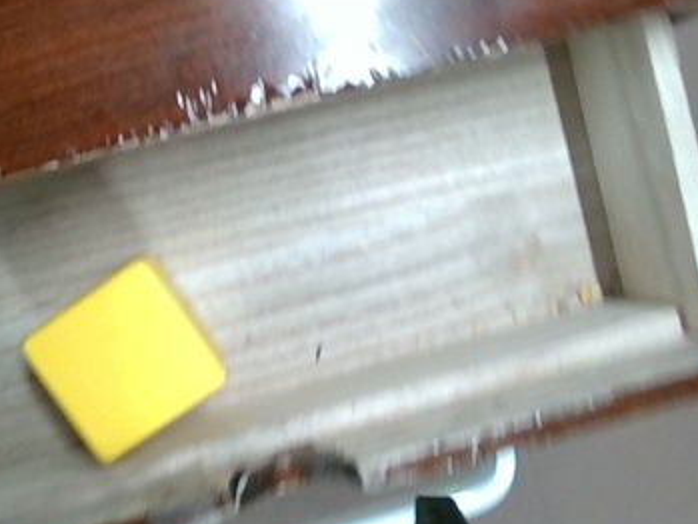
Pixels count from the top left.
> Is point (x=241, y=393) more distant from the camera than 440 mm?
No
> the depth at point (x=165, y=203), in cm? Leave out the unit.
28.9
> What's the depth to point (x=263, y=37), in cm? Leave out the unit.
20.5
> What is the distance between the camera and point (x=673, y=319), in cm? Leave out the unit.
28.7
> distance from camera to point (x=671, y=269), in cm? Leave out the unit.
29.1
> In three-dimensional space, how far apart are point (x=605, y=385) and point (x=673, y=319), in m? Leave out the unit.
0.044
